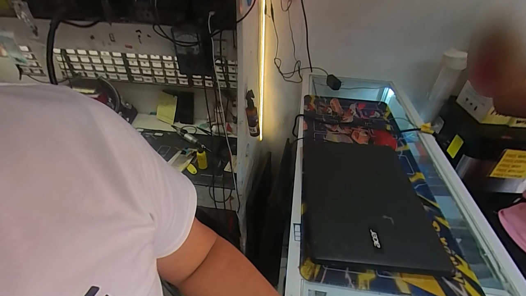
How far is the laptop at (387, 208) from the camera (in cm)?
56.8
